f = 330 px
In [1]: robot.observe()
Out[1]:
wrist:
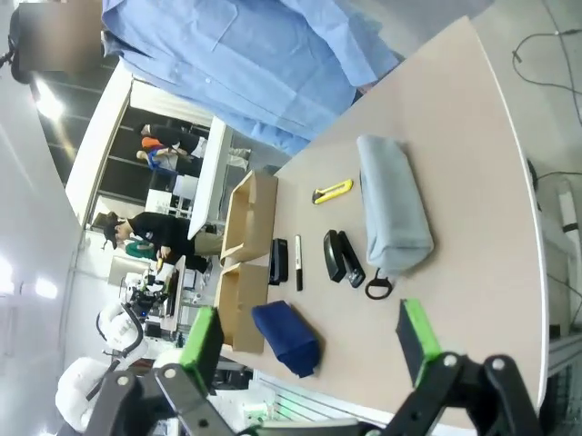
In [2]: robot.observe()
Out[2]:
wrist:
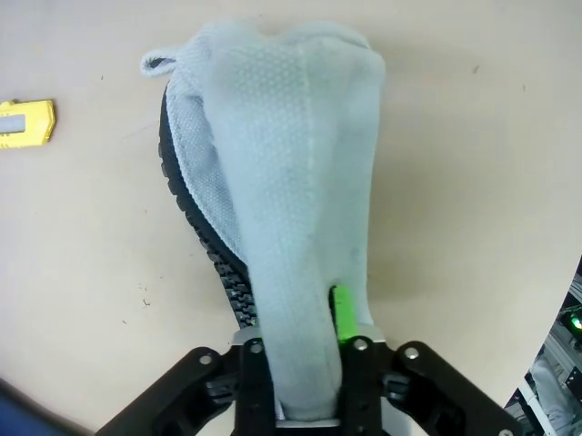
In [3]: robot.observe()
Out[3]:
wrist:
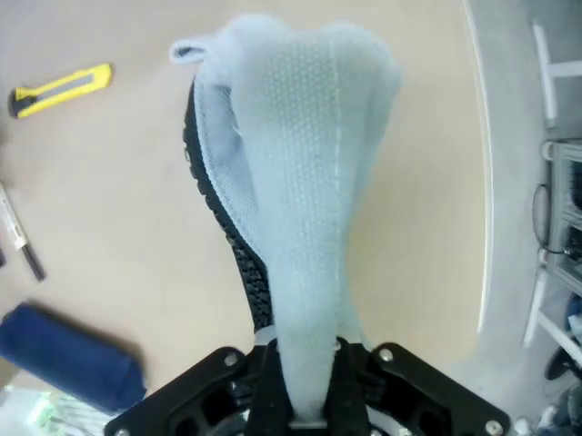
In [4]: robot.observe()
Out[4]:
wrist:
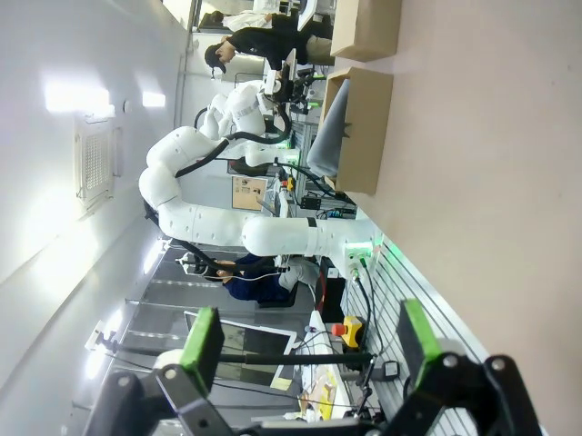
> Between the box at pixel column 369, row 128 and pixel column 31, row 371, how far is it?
Estimated: 272.7 centimeters.
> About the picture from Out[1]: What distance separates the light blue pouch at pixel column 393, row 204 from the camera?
It's 41.5 centimeters away.
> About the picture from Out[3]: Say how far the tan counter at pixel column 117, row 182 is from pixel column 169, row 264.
I'd say 9.8 centimeters.
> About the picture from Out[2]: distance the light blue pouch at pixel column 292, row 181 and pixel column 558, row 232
Somewhere around 19.7 centimeters.
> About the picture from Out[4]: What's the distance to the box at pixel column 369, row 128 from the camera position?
Roughly 58.7 centimeters.
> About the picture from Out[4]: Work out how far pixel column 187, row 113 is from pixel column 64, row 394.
I'd say 460.7 centimeters.
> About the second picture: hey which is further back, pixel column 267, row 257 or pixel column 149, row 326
Pixel column 149, row 326, I'd say.
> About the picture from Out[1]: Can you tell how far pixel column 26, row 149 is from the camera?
Roughly 238.6 centimeters from the viewpoint.
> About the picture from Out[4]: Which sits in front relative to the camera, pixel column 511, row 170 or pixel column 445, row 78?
Pixel column 511, row 170 is nearer.
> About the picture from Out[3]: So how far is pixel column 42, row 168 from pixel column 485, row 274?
About 50.1 centimeters, straight-line.
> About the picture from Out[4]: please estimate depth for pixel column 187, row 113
Close to 519.8 centimeters.
